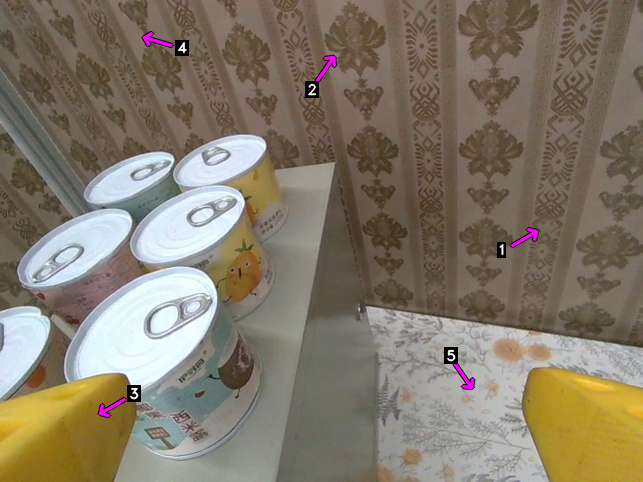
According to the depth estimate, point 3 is 8.1 centimetres from the camera.
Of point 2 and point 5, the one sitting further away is point 5.
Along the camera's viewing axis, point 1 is 49.6 centimetres out.
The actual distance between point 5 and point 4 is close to 65.0 centimetres.
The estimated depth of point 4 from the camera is 51.5 centimetres.
